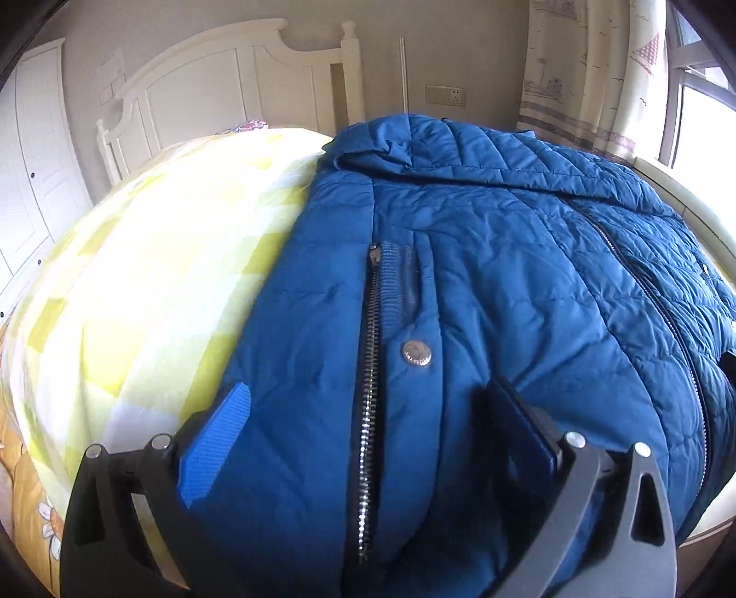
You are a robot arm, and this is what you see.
How far is the white headboard near (239, 88) located from the spot at pixel (202, 204)? A rough figure will do. ~43 inches.
The white headboard near (239, 88) and the snap button near (416, 353): which one is nearer to the camera? The snap button.
Need the closer of the spot at pixel (205, 433) and the large blue quilted jacket near (483, 276) to the camera. The spot at pixel (205, 433).
Need depth of the spot at pixel (455, 365) from the camera. A rough figure will do. ~4 inches.
does the spot at pixel (202, 204) exceed 4 inches in distance from the camera
Write 1 for yes and 0 for no. 1
Camera-to-spot at pixel (252, 316) range? A rough figure will do. ~5 inches.
Depth check: is the spot at pixel (322, 484) in front of the spot at pixel (361, 68) from the camera's point of view? Write 1 for yes and 0 for no. 1
